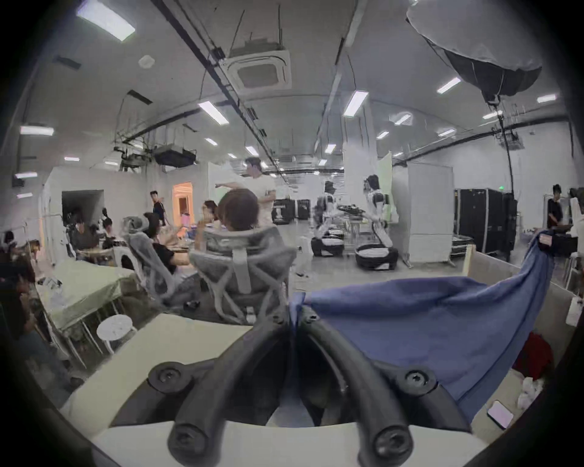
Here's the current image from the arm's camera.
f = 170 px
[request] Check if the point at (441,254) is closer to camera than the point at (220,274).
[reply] nope
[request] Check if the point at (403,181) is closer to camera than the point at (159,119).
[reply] yep
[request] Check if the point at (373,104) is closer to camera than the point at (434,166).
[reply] nope
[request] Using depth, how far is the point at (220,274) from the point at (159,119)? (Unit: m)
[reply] 6.4
